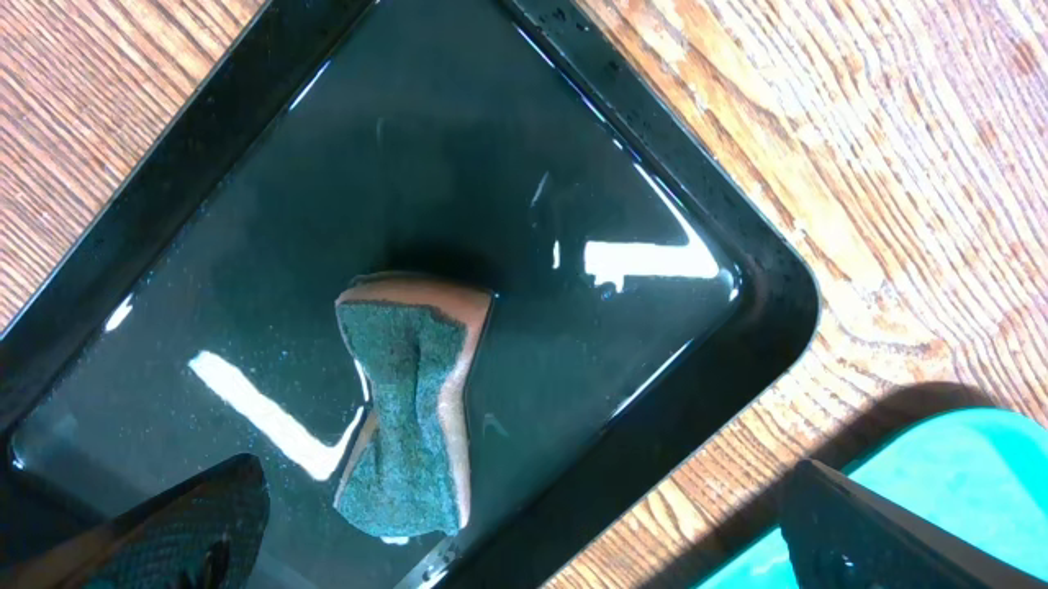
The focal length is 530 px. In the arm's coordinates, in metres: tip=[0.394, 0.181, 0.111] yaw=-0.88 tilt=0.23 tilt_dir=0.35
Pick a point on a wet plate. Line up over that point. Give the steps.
Wet plate: pixel (446, 141)
Going straight down, the gripper lands at: (501, 314)
Error right in the picture ≈ -0.019 m
Error up in the picture ≈ 0.064 m
Picture right, in the arm's axes = (cos(yaw), sin(yaw)) = (cos(-0.88), sin(-0.88)) = (0.637, -0.771)
Picture up, in the arm's axes = (-sin(yaw), cos(yaw)) = (0.771, 0.637)
Move = error right × picture right + error up × picture up = -0.019 × (0.637, -0.771) + 0.064 × (0.771, 0.637) = (0.037, 0.055) m
Target = tip + move = (0.394, 0.181) + (0.037, 0.055) = (0.431, 0.236) m
Length of the move = √(0.037² + 0.055²) = 0.066 m
Lined up before moving (within 0.02 m)? 0.066 ≥ 0.02, so no
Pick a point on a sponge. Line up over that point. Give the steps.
Sponge: pixel (413, 318)
Going straight down, the gripper lands at: (501, 314)
Error right in the picture ≈ -0.029 m
Error up in the picture ≈ 0.007 m
Picture right, in the arm's axes = (cos(yaw), sin(yaw)) = (cos(-0.88), sin(-0.88)) = (0.637, -0.771)
Picture up, in the arm's axes = (-sin(yaw), cos(yaw)) = (0.771, 0.637)
Move = error right × picture right + error up × picture up = -0.029 × (0.637, -0.771) + 0.007 × (0.771, 0.637) = (-0.013, 0.027) m
Target = tip + move = (0.394, 0.181) + (-0.013, 0.027) = (0.381, 0.208) m
Length of the move = √((-0.013)² + 0.027²) = 0.030 m
Lined up before moving (within 0.02 m)? 0.030 ≥ 0.02, so no
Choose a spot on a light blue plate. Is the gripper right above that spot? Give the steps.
Light blue plate: pixel (962, 467)
Going straight down, the gripper lands at: (501, 314)
Error right in the picture ≈ 0.205 m
Error up in the picture ≈ -0.074 m
Picture right, in the arm's axes = (cos(yaw), sin(yaw)) = (cos(-0.88), sin(-0.88)) = (0.637, -0.771)
Picture up, in the arm's axes = (-sin(yaw), cos(yaw)) = (0.771, 0.637)
Move = error right × picture right + error up × picture up = 0.205 × (0.637, -0.771) + (-0.074) × (0.771, 0.637) = (0.074, -0.205) m
Target = tip + move = (0.394, 0.181) + (0.074, -0.205) = (0.468, -0.024) m
Length of the move = √(0.074² + (-0.205)²) = 0.218 m
Lined up (within 0.02 m)? 0.218 ≥ 0.02, so no
